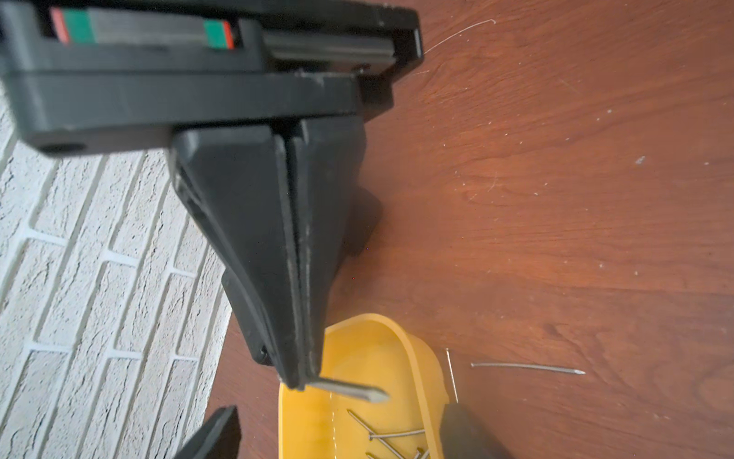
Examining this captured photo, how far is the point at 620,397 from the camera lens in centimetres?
20.5

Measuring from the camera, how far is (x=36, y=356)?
38.6 cm

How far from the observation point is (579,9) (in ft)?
1.005

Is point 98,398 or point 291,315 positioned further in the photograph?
point 98,398

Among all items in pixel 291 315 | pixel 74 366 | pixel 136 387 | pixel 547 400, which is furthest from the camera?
pixel 136 387

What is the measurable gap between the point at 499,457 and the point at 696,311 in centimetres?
20.8

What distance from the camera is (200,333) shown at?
21.05 inches

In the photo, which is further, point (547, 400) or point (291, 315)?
point (547, 400)

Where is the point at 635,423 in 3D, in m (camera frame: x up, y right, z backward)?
(-0.110, 0.161, -0.198)

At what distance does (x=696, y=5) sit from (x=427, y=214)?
238 millimetres

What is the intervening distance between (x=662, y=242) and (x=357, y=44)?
24.0 cm

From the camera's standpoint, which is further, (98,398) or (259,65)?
(98,398)

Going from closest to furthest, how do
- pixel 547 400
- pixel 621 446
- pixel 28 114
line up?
pixel 28 114, pixel 621 446, pixel 547 400

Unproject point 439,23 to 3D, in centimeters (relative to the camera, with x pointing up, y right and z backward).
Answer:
(25.3, 9.2, -42.5)

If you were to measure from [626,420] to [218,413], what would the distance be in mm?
240

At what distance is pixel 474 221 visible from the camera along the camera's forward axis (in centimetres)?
30.4

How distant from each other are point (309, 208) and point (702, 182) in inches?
10.38

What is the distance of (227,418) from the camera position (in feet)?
0.265

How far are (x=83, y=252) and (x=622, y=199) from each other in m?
0.640

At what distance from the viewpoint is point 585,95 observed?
0.914 feet

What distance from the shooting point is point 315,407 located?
318mm

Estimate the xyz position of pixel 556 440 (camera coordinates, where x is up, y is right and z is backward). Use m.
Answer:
(-0.134, 0.127, -0.217)

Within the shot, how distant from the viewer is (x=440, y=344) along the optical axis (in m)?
0.286
